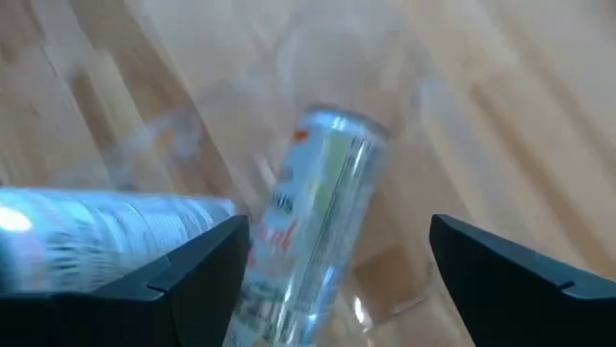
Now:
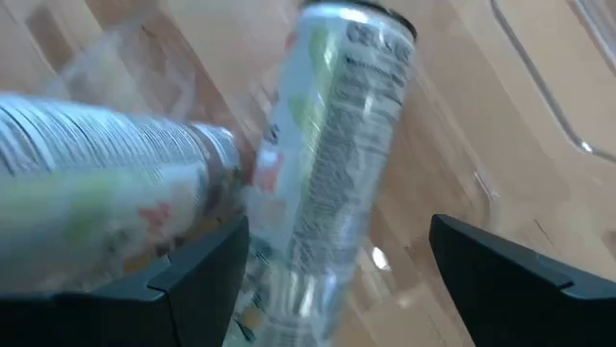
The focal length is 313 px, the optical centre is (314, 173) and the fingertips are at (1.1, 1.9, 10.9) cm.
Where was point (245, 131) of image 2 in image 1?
[247, 199]
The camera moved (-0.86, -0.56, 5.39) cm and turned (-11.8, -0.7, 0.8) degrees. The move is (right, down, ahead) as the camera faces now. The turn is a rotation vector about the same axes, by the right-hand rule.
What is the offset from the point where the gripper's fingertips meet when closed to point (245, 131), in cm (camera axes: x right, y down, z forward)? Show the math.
In image 1: (247, 199)
Lens distortion: small
Without the rotation = (247, 199) rotated by (11.8, 0.7, -0.8) degrees = (251, 135)
Parallax in x = 251 - 245 = 6 px, too small to triangulate
Depth: about 17.7 cm
Right of the camera = (x - centre x) * depth / focal length = (245 - 314) * 17.7 / 313 = -3.9 cm
Down from the camera = (y - centre y) * depth / focal length = (131 - 173) * 17.7 / 313 = -2.4 cm
Offset = (right, down, depth) - fingertips = (-3.9, -2.4, 17.7) - (1.1, 1.9, 10.9) = (-5.0, -4.3, 6.8) cm
Is that point where the fingertips would close? no
